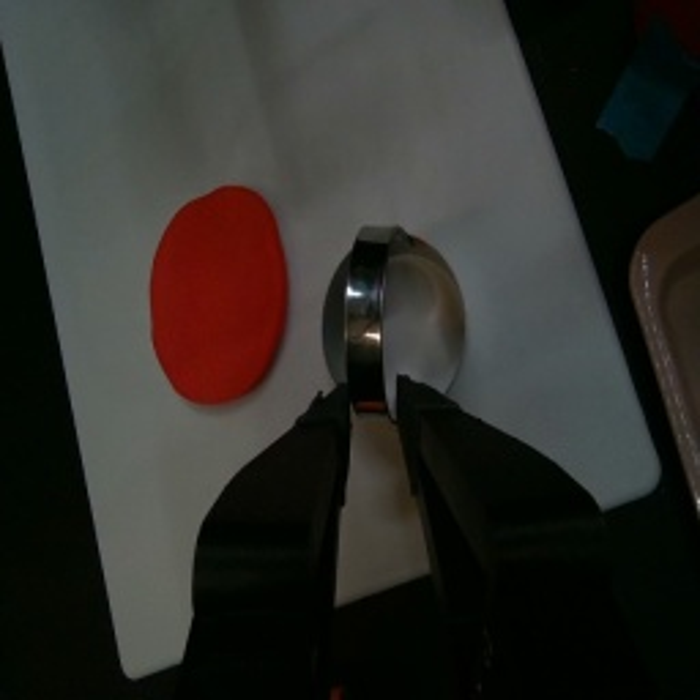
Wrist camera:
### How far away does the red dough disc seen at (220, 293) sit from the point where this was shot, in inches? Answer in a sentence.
The camera is separated from the red dough disc seen at (220, 293) by 8.0 inches.

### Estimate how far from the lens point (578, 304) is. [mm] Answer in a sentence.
Seen from the camera, point (578, 304) lies at a depth of 165 millimeters.

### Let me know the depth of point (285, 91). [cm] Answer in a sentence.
In this image, the depth of point (285, 91) is roughly 20.7 centimeters.

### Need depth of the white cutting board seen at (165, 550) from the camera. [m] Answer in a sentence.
The white cutting board seen at (165, 550) has a depth from the camera of 0.216 meters.

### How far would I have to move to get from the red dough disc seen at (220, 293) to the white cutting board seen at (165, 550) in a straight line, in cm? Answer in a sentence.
The distance of the red dough disc seen at (220, 293) from the white cutting board seen at (165, 550) is about 10.2 centimeters.

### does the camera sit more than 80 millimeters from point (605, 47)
yes

